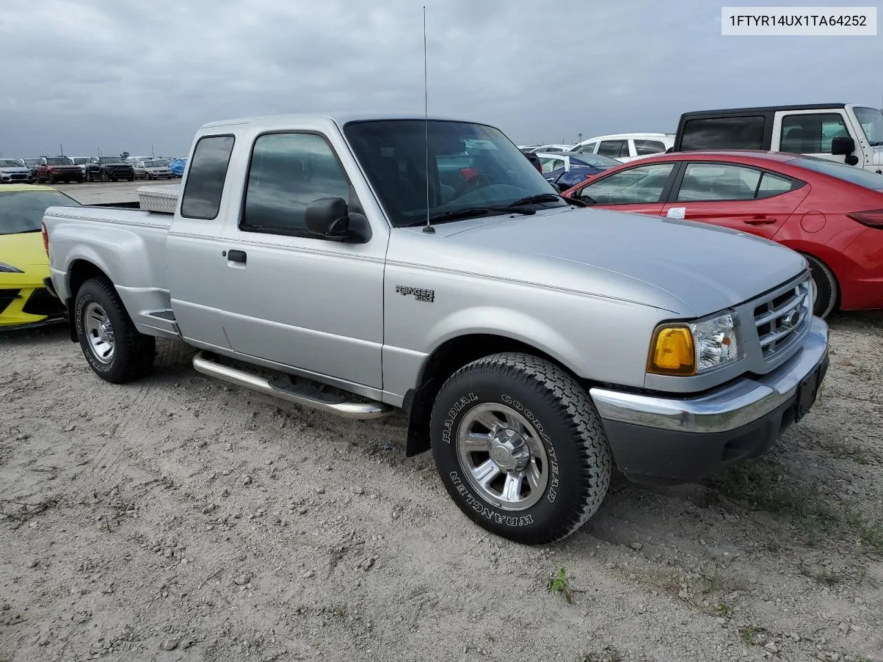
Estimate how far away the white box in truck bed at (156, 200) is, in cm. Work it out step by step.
Opposite edges: (136, 192), (181, 190)
Actual size ≈ 33.5 cm
Apparent size = sqrt((181 - 136)^2 + (192 - 190)^2) = 45 px
Focal length ≈ 660 px
Distance = focal length * actual size / apparent size = 660 * 33.5 / 45 = 491.3 cm
